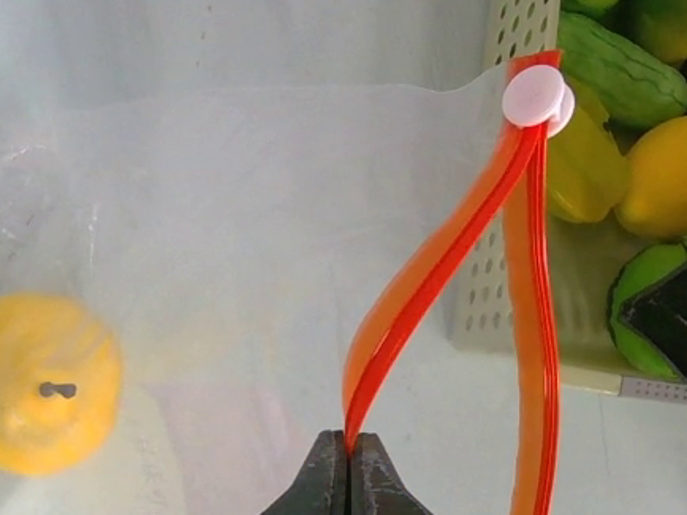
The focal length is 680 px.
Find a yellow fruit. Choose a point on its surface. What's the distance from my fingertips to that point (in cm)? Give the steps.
Where the fingertips would meet: pixel (351, 448), depth ≈ 14.9 cm
Yellow fruit: pixel (32, 384), depth ≈ 28.8 cm
Ahead = object depth - fingertip depth = 28.8 - 14.9 = 13.9 cm
Right of the fingertips ≈ -13.7 cm
Down from the fingertips ≈ -0.9 cm
Straight-line distance = √(ahead² + right² + down²) = √(13.9² + (-13.7)² + (-0.9)²) = 19.5 cm
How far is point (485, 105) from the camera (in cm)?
40.6
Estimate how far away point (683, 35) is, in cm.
39.6
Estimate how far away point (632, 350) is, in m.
0.401
